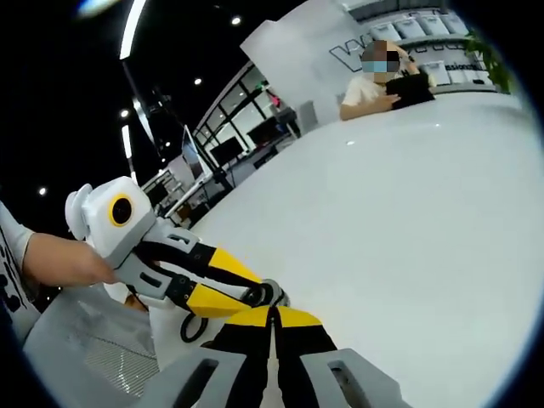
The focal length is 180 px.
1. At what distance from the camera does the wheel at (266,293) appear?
132mm.
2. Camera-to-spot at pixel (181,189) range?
3779mm.
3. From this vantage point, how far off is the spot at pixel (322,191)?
273mm.
